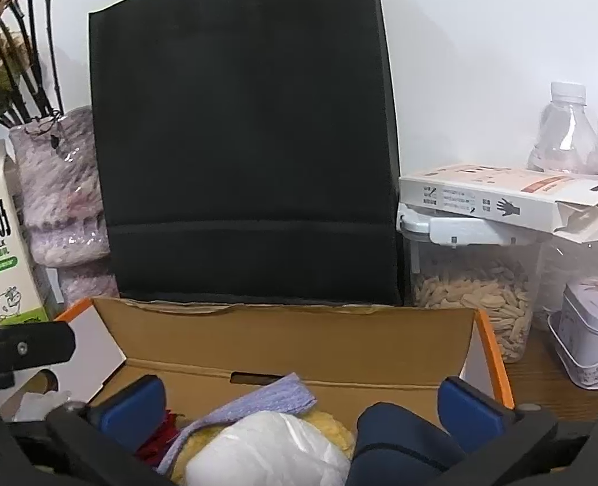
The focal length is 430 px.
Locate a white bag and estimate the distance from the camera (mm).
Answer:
(268, 459), 137 mm

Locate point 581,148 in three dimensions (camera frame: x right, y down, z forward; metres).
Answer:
(0.243, -0.088, 0.306)

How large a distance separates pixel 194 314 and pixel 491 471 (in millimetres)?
289

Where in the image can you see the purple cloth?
[260,401]

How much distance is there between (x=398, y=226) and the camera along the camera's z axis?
0.932 ft

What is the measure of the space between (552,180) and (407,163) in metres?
0.146

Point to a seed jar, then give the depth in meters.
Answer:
(474, 295), 0.299 meters

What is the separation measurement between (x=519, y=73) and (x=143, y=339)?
40.8 centimetres

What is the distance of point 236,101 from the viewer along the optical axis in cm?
29.0

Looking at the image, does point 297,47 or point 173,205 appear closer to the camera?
point 297,47

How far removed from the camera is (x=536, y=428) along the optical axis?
7.2cm

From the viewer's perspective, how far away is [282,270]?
0.319m

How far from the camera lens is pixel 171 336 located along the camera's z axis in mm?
338

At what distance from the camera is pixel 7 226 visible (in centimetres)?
36.0

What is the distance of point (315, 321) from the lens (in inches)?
11.65

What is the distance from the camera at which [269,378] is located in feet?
1.058

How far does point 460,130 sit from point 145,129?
271 mm

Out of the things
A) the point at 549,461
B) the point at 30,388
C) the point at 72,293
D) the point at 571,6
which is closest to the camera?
the point at 549,461

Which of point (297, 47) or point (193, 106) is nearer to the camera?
point (297, 47)

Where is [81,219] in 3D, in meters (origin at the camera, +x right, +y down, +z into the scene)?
(-0.202, -0.025, 0.361)

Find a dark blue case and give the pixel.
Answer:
(398, 444)
